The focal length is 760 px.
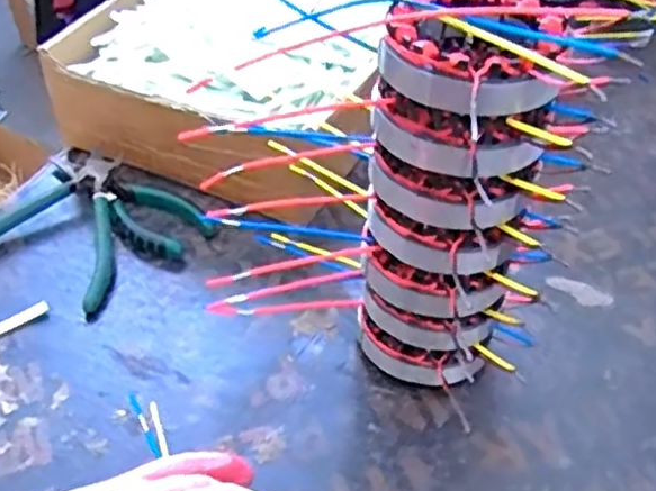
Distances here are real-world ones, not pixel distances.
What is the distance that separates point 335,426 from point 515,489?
0.109m

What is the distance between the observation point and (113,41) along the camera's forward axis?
24.76 inches

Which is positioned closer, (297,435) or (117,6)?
(297,435)

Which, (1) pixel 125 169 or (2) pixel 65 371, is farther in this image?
(1) pixel 125 169

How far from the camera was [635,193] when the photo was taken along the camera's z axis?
0.632 metres

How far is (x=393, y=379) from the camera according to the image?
486 mm

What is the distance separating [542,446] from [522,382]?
44mm

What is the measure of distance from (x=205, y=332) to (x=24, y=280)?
13.9 cm

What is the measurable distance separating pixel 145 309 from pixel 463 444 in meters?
0.227

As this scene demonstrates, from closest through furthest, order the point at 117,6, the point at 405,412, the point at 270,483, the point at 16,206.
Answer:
the point at 270,483 → the point at 405,412 → the point at 16,206 → the point at 117,6

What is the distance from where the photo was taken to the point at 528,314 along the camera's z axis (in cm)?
52.4

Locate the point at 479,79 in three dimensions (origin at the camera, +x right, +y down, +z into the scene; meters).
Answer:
(0.064, -0.070, 0.321)

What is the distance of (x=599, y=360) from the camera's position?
0.501 metres

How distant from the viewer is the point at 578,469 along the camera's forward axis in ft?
1.448

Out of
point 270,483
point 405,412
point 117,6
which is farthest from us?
point 117,6

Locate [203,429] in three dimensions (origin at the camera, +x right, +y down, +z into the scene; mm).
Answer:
(-74, 110, 449)

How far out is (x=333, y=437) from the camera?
17.87 inches

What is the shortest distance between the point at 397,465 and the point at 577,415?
11.8 centimetres

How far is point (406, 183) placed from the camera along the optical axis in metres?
0.384

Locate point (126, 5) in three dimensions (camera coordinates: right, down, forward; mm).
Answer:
(-174, -208, 653)

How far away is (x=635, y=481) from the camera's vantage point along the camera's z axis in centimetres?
43.8

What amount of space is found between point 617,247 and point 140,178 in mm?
379

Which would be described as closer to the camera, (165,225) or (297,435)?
(297,435)
